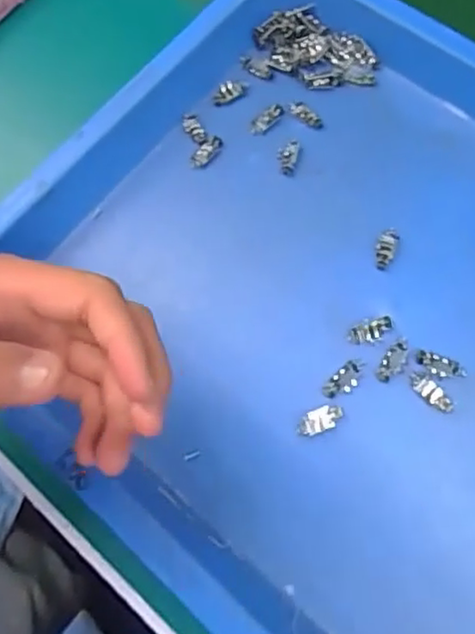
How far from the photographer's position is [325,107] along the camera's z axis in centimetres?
41.2

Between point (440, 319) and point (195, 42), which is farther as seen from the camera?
point (195, 42)

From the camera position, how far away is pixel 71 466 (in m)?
0.346

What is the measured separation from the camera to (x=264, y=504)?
1.171 ft

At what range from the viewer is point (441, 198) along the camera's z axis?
37.9 cm

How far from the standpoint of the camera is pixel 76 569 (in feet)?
1.667

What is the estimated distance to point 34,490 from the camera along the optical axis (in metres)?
0.386

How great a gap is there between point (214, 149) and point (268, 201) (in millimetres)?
53

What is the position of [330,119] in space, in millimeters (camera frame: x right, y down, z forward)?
(63, -134, 410)

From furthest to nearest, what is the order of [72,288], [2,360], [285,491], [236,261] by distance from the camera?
[236,261], [285,491], [72,288], [2,360]

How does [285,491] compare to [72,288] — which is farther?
[285,491]

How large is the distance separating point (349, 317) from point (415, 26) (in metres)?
0.194

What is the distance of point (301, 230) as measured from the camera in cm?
39.2

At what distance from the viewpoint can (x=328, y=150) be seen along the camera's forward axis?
0.404 metres

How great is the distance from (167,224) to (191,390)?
0.108 m

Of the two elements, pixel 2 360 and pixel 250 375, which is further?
pixel 250 375

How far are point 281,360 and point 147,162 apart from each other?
0.160 metres

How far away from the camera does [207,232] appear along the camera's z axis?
1.340 ft

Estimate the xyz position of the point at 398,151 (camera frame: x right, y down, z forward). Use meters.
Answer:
(0.104, -0.107, 0.392)

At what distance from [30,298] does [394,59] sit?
11.49 inches

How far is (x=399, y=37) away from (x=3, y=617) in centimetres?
41.4

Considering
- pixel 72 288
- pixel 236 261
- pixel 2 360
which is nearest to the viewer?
pixel 2 360

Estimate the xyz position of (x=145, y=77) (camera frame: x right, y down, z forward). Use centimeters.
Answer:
(-5.9, -15.7, 40.4)
